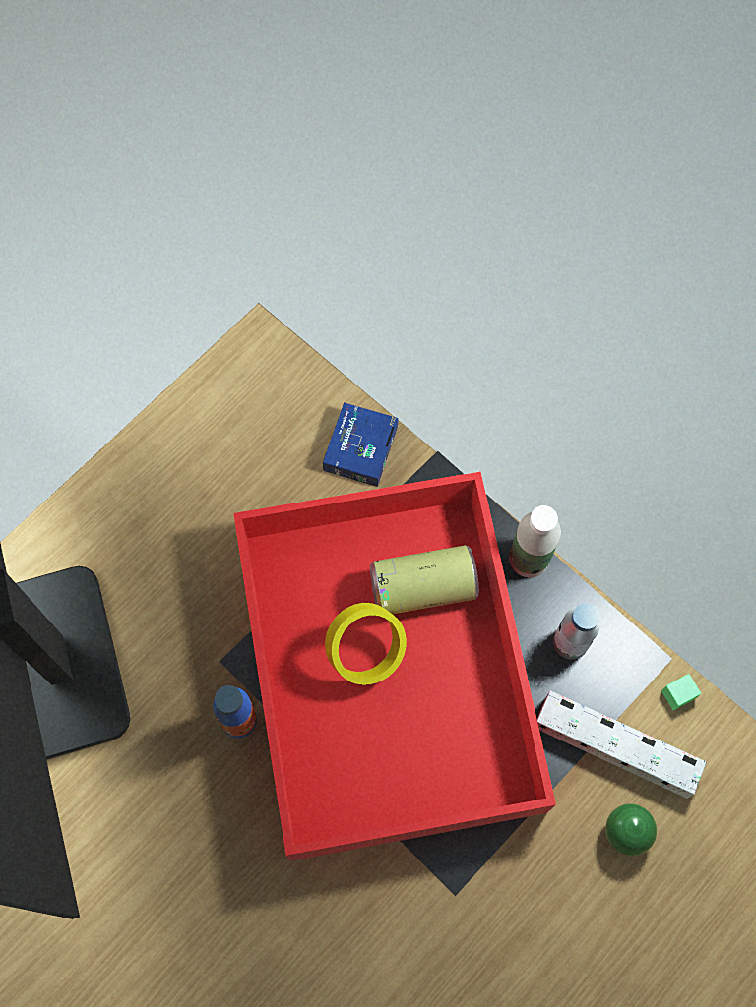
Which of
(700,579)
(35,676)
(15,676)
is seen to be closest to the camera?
(15,676)

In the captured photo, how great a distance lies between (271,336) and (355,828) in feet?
2.104

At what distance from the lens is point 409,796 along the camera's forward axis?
4.921 ft

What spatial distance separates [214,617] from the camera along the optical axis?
1.576 metres

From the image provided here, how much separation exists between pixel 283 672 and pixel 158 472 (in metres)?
0.304

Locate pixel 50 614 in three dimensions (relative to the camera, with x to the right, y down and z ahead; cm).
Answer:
(-39.4, 13.3, 156.6)

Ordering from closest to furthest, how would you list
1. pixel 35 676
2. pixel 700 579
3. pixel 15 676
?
pixel 15 676 < pixel 35 676 < pixel 700 579

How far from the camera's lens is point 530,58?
2.883m

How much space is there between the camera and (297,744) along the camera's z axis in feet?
4.986

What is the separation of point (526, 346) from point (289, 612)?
4.015 ft

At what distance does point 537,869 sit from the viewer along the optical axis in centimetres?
147.6

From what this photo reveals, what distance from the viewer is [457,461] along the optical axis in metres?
2.550

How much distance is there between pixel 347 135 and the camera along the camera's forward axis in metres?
2.811

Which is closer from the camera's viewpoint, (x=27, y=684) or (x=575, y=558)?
(x=27, y=684)

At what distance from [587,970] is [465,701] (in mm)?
326

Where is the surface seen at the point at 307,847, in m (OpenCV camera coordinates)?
(-0.076, 0.373, 1.410)

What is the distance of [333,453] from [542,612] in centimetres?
32.4

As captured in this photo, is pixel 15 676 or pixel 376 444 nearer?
pixel 15 676

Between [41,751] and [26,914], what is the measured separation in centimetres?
21.7

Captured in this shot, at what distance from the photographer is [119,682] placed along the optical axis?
153.7 cm

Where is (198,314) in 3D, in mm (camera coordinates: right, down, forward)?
(-368, -388, 2659)

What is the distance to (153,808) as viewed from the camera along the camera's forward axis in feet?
4.912
